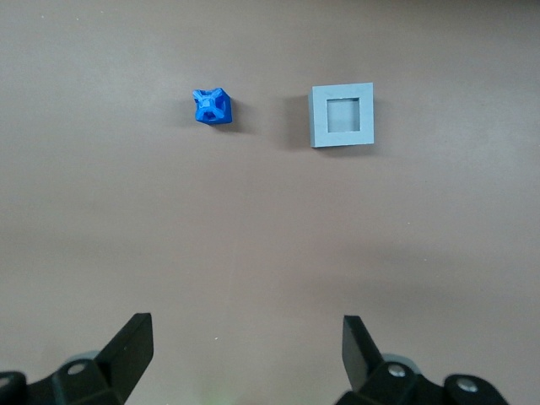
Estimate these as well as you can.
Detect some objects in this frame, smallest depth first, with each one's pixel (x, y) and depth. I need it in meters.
small blue plastic object: [213, 106]; 0.482 m
light blue square block: [341, 115]; 0.498 m

